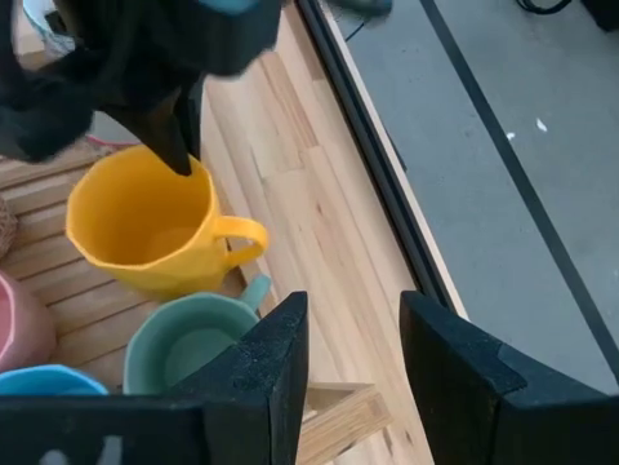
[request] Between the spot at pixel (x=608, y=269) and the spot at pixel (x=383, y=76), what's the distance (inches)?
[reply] approximately 43.3 inches
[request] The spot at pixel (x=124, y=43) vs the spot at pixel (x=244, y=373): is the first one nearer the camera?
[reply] no
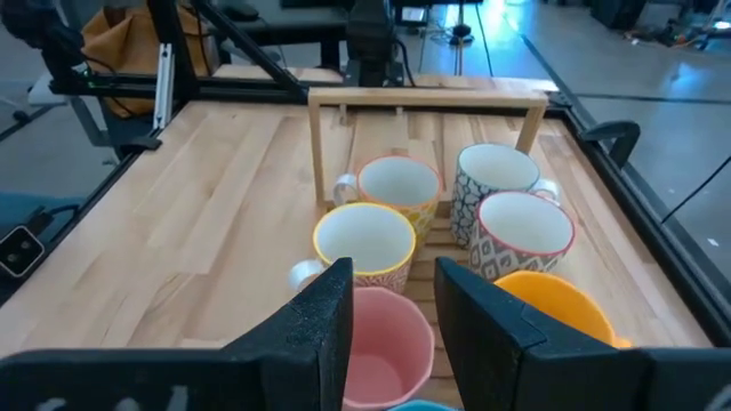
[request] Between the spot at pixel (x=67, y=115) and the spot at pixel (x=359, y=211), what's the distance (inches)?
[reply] approximately 111.4 inches
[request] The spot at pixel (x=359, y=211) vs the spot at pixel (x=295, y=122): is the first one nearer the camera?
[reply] yes
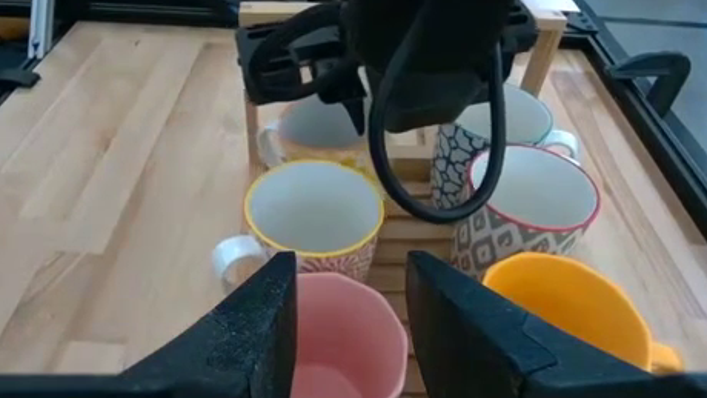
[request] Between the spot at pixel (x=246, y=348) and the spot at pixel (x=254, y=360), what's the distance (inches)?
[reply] approximately 0.1 inches
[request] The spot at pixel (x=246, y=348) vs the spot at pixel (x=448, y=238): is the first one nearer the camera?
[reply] yes
